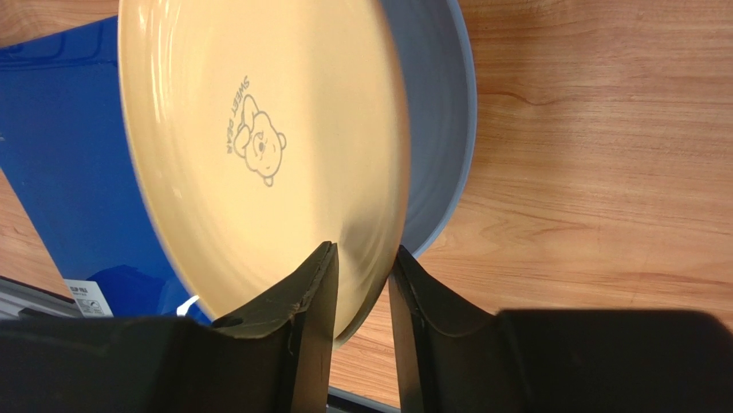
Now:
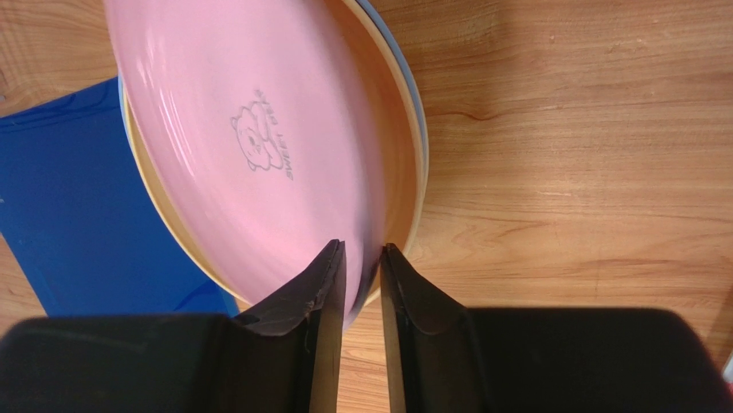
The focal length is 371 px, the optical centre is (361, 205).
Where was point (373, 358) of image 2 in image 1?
[379, 339]
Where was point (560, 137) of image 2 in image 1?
[625, 134]
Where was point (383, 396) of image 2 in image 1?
[388, 376]
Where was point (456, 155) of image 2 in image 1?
[499, 141]
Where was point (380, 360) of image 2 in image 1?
[387, 342]
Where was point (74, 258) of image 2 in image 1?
[77, 205]
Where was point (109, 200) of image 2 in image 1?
[114, 150]
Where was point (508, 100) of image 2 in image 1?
[571, 84]
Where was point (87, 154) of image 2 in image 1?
[90, 98]
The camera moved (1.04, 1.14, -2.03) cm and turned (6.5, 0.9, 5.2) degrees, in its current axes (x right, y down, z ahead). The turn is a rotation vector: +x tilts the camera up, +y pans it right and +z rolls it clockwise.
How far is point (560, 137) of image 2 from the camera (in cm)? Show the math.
Match in image 1: (625, 134)
Lens distortion: small
Without the rotation = (625, 134) rotated by (-6.5, -0.9, -5.2) degrees = (606, 155)
Shift in x = 606 − 560 = 46 px
Pixels from centre = 606 − 361 = 245 px
Depth = (focal length × move right − pixels from centre × move ahead) / shift = (371 × 1.04 − 245 × (-2.03)) / 46 = (385.84 − (-497.35)) / 46 = 883.19 / 46 = 19.2 cm
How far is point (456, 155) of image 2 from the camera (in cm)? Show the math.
Match in image 1: (499, 141)
Lens distortion: small
Without the rotation = (499, 141) rotated by (-6.5, -0.9, -5.2) degrees = (486, 172)
Shift in x = 486 − 456 = 30 px
Pixels from centre = 486 − 361 = 125 px
Depth = (focal length × move right − pixels from centre × move ahead) / shift = (371 × 1.04 − 125 × (-2.03)) / 30 = (385.84 − (-253.75)) / 30 = 639.59 / 30 = 21.3 cm
